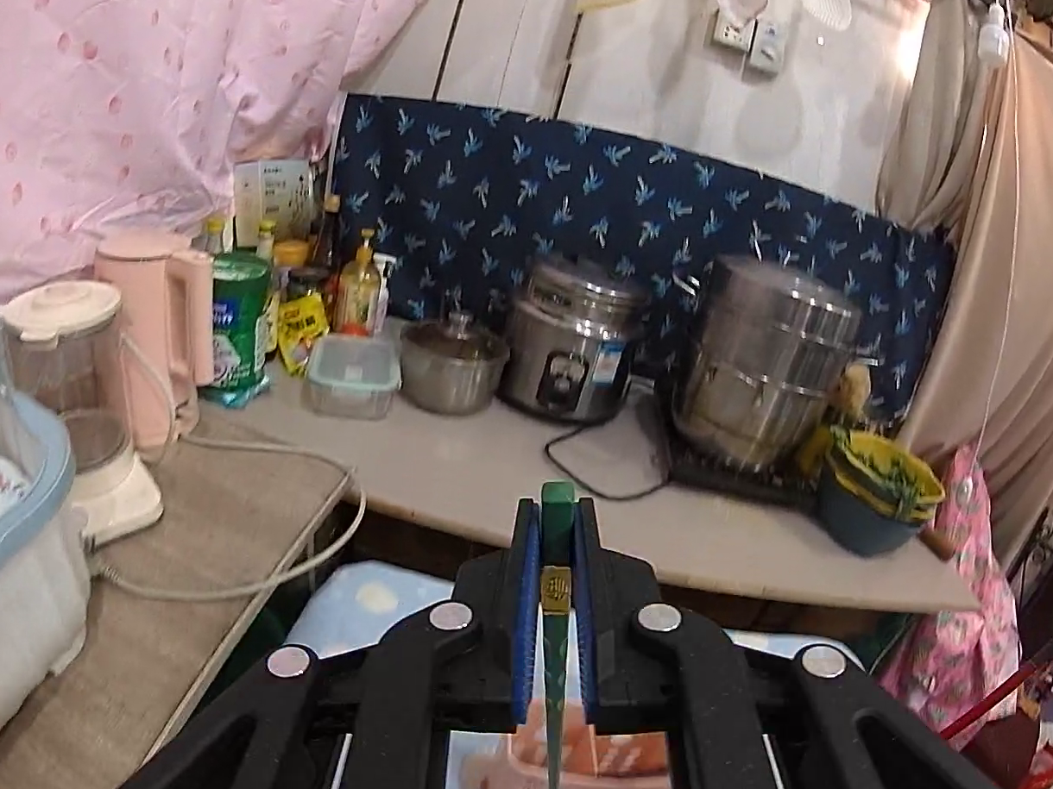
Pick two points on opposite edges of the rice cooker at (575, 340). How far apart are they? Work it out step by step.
Physical span ≈ 22.6 cm
Opposite edges: (507, 326), (634, 353)
Span in pixels = √((634 - 507)² + (353 - 326)²) = 130 px
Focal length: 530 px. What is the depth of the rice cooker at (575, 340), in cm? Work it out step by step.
Distance = focal length · physical span / span in pixels = 530 · 22.6 / 130 = 92.1 cm
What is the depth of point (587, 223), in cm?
107.1
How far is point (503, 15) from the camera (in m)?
1.012
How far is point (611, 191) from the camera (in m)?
1.040
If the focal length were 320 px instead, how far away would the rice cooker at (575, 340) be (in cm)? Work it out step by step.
Distance = focal length · physical span / span in pixels = 320 · 22.6 / 130 = 55.6 cm
